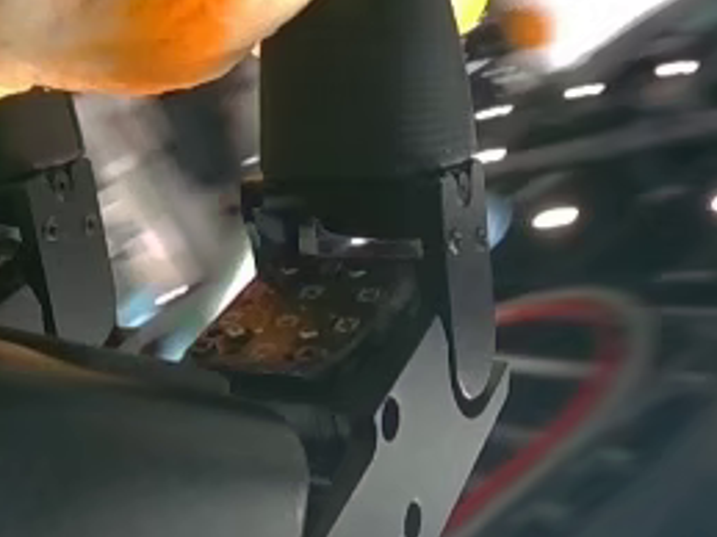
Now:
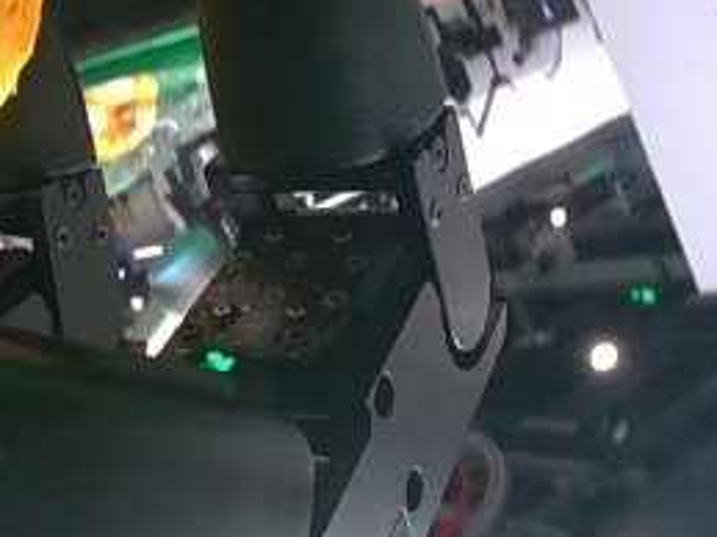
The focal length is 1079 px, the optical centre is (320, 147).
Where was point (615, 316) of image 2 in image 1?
out of view
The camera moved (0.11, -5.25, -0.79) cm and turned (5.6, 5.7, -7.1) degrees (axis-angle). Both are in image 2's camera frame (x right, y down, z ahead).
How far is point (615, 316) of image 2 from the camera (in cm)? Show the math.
In image 1: out of view, so can't triangulate
Depth ≈ 608.2 cm
